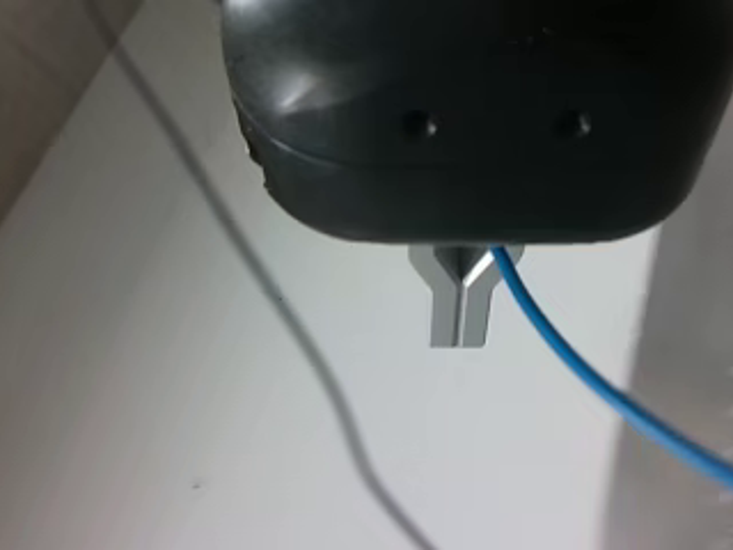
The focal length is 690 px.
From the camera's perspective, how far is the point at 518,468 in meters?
0.332

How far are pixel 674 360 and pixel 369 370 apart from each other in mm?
167

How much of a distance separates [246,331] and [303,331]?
0.047 metres

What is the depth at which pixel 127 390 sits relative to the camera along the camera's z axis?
19.55 inches

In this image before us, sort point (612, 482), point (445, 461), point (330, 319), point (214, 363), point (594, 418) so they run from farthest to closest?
point (214, 363)
point (330, 319)
point (445, 461)
point (594, 418)
point (612, 482)

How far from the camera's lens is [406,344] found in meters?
0.402

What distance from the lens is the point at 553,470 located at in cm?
32.3

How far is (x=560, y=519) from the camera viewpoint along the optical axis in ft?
1.017

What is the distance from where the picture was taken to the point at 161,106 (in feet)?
2.247

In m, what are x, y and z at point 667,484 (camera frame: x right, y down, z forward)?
(0.131, 0.091, 0.295)

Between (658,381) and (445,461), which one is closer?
(658,381)

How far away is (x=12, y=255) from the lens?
671 mm

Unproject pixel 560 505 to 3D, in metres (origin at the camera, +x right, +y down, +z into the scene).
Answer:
(0.089, 0.106, 0.313)

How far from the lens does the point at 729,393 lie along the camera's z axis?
0.993 feet

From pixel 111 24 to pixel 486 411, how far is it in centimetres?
68.3

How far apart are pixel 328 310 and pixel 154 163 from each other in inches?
11.00

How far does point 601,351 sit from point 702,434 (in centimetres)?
6.2

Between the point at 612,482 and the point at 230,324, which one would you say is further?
the point at 230,324

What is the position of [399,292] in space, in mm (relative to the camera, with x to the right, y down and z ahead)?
(20, 11, 425)

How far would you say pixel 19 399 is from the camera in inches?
21.66

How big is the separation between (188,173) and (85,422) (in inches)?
8.73

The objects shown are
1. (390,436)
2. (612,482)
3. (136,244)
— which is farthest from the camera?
(136,244)

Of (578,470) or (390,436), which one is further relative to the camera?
(390,436)
